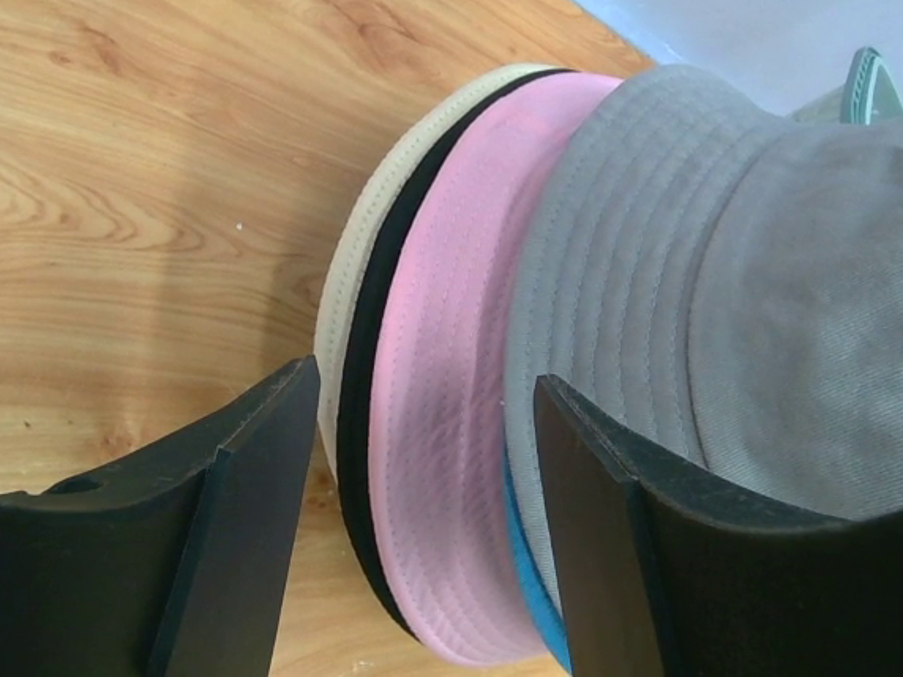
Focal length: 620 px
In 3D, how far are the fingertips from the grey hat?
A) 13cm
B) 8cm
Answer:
B)
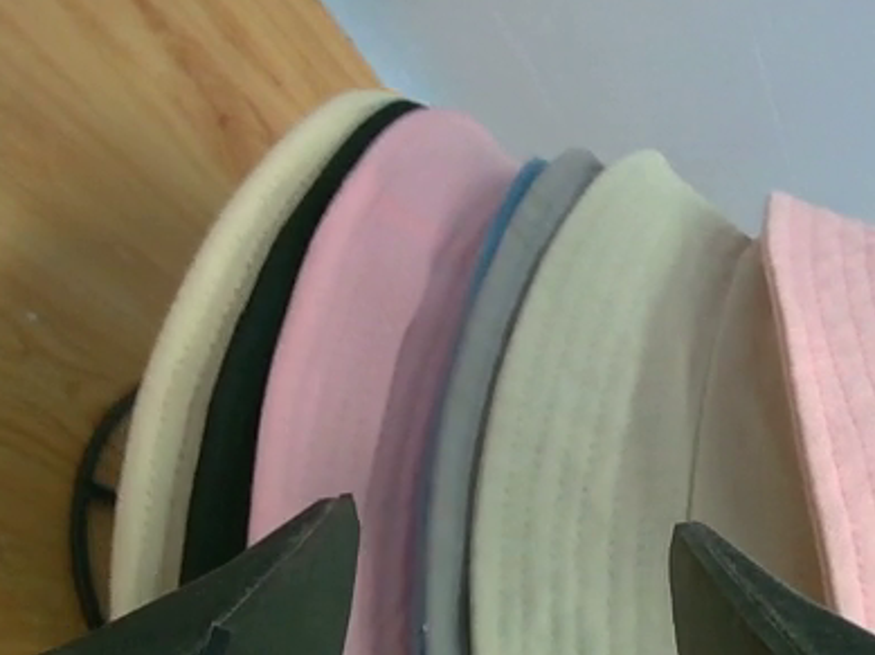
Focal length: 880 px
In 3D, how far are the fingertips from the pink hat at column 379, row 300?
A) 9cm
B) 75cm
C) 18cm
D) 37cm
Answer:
A)
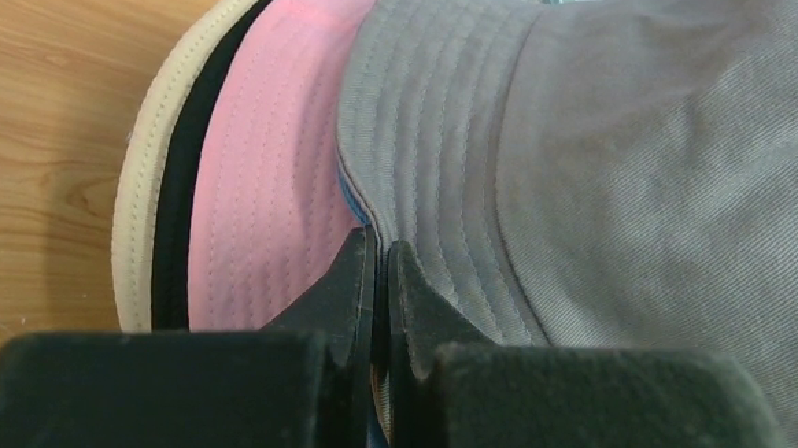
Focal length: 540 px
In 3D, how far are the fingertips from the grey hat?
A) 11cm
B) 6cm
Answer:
B)
